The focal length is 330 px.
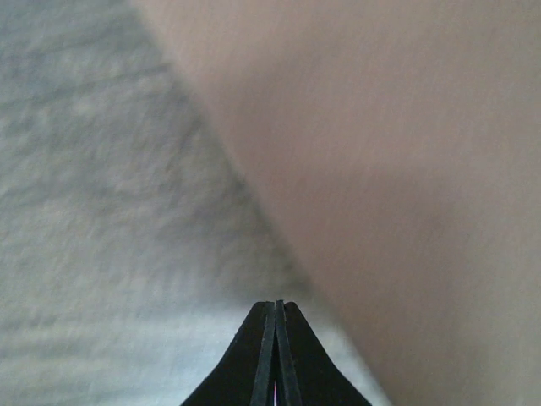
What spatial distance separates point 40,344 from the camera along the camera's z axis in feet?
0.400

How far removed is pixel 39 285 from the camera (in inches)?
4.74

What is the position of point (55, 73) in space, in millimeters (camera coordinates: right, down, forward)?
(-76, -46, 115)

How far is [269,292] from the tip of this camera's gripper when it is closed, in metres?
0.020

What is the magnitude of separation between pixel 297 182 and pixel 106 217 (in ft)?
0.227

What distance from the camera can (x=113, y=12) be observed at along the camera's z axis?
113 mm

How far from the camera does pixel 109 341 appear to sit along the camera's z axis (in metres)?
0.120

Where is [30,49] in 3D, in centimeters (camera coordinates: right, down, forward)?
(-8.4, -5.4, 11.5)

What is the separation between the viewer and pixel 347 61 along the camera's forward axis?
0.108m

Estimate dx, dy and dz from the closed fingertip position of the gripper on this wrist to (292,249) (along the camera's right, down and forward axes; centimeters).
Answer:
(0.6, -1.8, 1.8)

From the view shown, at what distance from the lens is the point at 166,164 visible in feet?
0.376

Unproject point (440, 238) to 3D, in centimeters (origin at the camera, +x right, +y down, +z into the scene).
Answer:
(5.8, 1.2, 11.0)

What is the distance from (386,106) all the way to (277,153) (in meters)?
0.039

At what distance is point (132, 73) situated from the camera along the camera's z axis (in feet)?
0.372

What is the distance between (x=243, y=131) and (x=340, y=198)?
4.0 centimetres

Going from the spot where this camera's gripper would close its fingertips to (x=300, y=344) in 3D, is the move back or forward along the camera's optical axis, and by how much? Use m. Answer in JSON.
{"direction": "back", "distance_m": 0.027}

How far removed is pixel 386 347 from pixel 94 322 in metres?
0.105

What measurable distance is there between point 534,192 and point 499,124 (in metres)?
0.025

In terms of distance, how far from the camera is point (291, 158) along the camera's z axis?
0.112 meters

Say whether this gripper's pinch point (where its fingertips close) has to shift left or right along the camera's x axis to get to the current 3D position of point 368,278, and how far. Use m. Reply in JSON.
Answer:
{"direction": "right", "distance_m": 0.032}

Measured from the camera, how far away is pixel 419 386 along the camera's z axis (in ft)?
0.372
